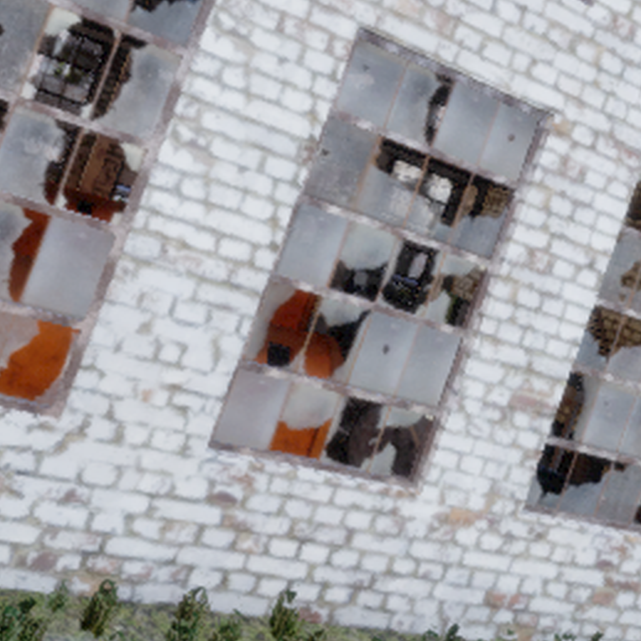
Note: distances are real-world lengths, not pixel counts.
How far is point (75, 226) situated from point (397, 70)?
510 inches

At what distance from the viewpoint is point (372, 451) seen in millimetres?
13949

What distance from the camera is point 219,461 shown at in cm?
955

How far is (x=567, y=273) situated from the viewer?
10.4 metres

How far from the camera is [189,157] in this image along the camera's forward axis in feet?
27.7

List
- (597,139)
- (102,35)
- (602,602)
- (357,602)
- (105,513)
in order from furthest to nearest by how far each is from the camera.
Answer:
1. (102,35)
2. (602,602)
3. (357,602)
4. (597,139)
5. (105,513)

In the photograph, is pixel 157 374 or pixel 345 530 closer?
pixel 157 374

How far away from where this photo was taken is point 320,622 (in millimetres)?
10575

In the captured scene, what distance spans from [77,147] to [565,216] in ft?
62.7

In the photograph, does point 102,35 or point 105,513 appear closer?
point 105,513

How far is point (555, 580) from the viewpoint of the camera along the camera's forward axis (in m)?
11.7

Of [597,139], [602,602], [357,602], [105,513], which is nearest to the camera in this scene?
[105,513]

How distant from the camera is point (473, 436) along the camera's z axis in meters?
10.6

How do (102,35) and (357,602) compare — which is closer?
(357,602)

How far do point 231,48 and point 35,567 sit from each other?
5871 millimetres

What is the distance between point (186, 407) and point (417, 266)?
144ft

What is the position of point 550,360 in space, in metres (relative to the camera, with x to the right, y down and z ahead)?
(3.12, 0.46, 10.67)

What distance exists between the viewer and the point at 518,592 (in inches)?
453

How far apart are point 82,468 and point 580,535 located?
22.5ft

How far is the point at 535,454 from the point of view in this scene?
10991 mm

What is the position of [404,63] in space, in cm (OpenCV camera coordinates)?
(110, -335, 975)

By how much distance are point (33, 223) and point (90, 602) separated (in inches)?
570

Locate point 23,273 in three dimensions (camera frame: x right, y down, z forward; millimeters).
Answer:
(-4125, -767, 11559)
